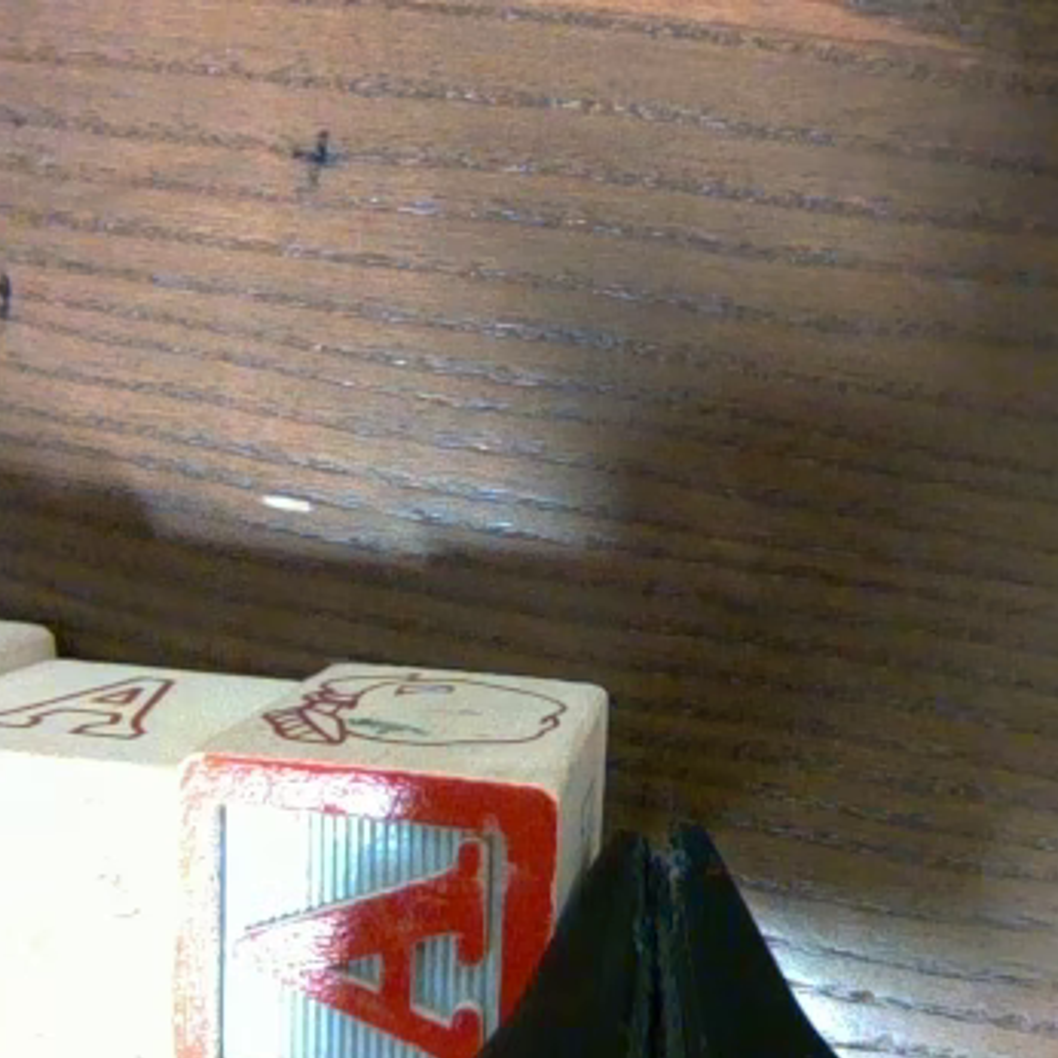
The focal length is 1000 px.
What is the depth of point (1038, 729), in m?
0.10
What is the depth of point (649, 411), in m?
0.10
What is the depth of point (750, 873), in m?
0.10
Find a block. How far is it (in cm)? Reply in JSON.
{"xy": [392, 799], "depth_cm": 7.3}
